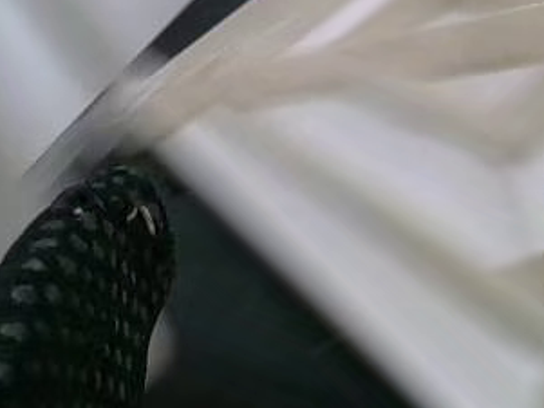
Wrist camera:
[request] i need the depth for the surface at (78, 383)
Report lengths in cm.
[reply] Approximately 7.2 centimeters.
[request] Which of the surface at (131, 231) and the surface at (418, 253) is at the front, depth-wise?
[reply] The surface at (131, 231).
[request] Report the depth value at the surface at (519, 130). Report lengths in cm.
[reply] Approximately 37.1 centimeters.
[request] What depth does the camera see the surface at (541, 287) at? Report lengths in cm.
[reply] Approximately 28.1 centimeters.
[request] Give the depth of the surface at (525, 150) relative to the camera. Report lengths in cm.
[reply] Approximately 35.8 centimeters.
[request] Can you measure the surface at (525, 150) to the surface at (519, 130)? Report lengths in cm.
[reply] Approximately 1.7 centimeters.
